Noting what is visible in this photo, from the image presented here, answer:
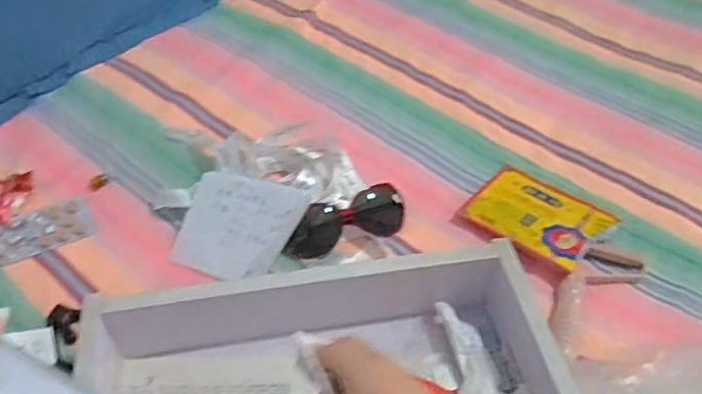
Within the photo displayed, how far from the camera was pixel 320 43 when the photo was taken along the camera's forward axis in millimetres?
919

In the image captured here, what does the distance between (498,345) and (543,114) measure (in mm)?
367

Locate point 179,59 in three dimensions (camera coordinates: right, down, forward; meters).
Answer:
(-0.243, -0.194, 0.878)

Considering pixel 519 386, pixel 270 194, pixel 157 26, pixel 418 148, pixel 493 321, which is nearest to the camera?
pixel 519 386

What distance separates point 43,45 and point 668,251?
0.823 m

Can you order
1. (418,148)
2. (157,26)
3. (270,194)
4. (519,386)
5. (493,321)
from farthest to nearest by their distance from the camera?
(157,26), (418,148), (270,194), (493,321), (519,386)

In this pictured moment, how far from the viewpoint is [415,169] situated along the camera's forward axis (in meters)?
0.758

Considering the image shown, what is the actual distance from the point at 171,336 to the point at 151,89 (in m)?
0.353

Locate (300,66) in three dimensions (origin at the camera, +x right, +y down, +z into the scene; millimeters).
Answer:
(-70, -180, 866)

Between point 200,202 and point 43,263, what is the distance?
17.6 centimetres

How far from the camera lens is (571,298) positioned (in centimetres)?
62.8

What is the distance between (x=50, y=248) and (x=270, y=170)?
25.6 cm

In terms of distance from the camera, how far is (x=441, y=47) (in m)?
0.924

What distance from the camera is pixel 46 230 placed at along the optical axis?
68.6 centimetres

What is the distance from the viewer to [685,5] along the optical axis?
1.100m

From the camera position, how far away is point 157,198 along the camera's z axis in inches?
27.64

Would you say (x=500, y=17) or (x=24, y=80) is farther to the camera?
(x=500, y=17)

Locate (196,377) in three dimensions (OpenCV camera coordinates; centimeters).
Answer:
(-14.1, 16.5, 57.1)

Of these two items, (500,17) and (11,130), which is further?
(500,17)

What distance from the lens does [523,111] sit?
841mm

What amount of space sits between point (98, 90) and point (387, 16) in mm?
434

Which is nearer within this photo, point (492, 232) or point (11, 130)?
point (492, 232)

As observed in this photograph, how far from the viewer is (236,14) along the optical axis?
0.953m
